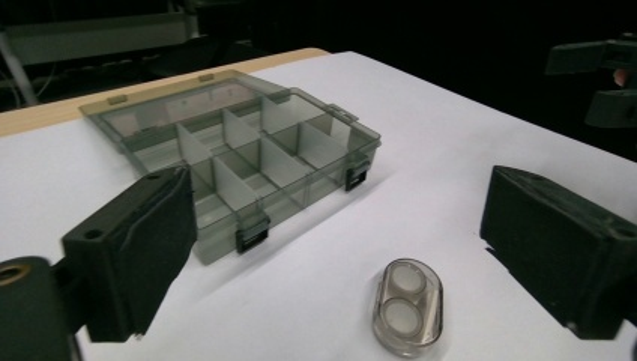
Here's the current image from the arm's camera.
Q1. If I'm looking through this camera, how far away is the spot at (254, 119) (centimeters)?
A1. 36.0

Q2. Of the spot at (398, 215) and the spot at (532, 220), which has the smaller depth?
A2. spot at (532, 220)

Q3. distance the spot at (532, 220) and the spot at (445, 172)
I need it in centimeters.
A3. 29.3

Q4. distance camera the spot at (472, 143)
I need it in centimeters.
A4. 41.1

